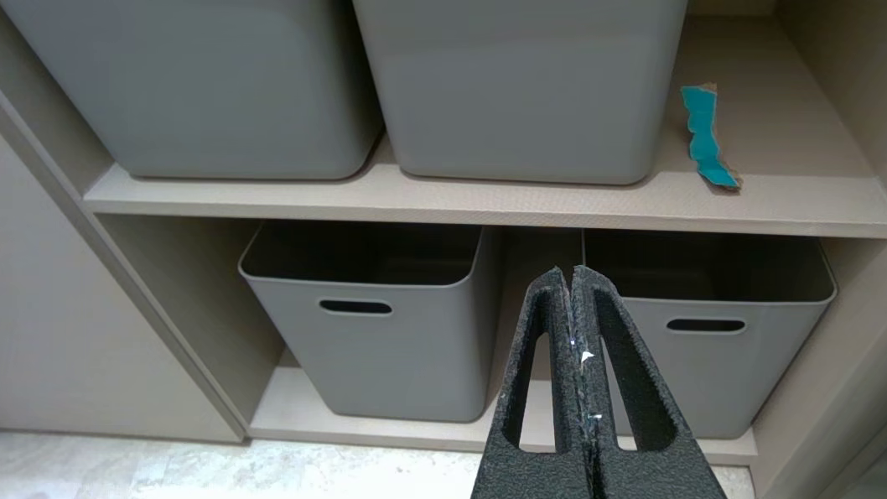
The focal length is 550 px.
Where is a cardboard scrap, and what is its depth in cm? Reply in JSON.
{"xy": [699, 95], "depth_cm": 49.4}
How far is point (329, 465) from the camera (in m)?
0.80
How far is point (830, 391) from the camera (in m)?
0.58
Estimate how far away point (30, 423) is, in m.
0.81
